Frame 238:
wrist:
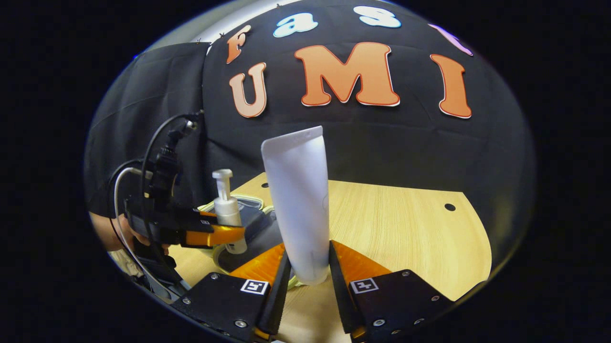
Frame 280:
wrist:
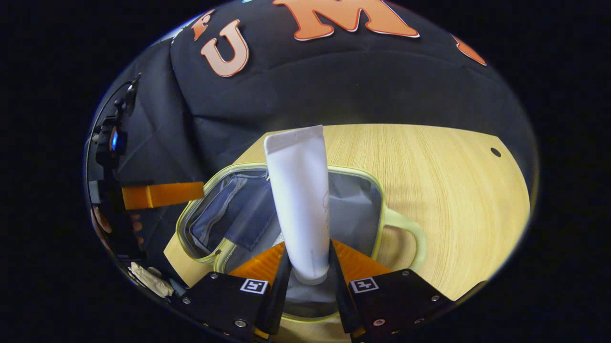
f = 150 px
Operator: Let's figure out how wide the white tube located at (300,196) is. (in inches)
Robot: 1.4
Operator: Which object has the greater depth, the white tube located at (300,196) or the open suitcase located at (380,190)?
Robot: open suitcase
